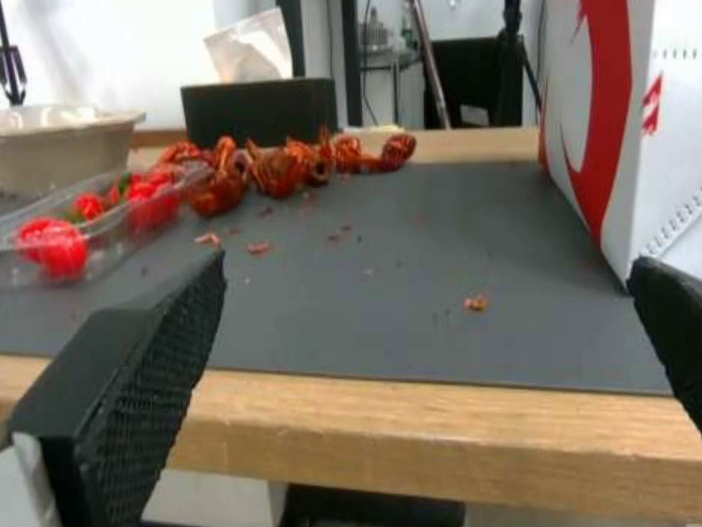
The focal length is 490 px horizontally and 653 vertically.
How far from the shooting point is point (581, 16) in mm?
320

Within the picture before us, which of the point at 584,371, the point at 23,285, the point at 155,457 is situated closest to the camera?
the point at 155,457

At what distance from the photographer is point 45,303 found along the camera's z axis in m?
0.335

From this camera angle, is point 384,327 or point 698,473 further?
point 384,327

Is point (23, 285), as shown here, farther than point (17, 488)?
Yes

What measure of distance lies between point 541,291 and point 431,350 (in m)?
0.083

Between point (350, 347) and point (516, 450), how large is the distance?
96 millimetres

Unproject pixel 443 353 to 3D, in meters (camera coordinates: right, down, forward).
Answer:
(0.045, 0.033, 0.234)

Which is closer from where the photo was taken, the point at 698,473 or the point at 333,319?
the point at 698,473

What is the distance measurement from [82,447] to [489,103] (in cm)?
268.4

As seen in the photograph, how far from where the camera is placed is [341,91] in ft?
4.735

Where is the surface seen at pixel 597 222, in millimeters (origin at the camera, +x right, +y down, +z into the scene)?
(161, -20, 304)

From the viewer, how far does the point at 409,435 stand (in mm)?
190

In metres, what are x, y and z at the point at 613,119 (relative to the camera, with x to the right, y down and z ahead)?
(0.156, -0.064, 0.275)

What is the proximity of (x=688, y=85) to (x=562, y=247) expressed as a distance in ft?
0.381

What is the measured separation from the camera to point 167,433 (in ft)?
0.309

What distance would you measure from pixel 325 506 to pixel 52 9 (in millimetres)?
997

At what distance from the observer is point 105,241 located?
376 mm

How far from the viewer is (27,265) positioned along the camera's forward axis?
0.357m

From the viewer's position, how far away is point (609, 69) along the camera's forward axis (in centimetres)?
27.8

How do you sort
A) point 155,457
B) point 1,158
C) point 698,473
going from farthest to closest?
1. point 1,158
2. point 698,473
3. point 155,457

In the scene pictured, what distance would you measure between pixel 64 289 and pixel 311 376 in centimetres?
21.8

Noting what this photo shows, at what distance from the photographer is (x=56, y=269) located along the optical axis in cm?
35.4
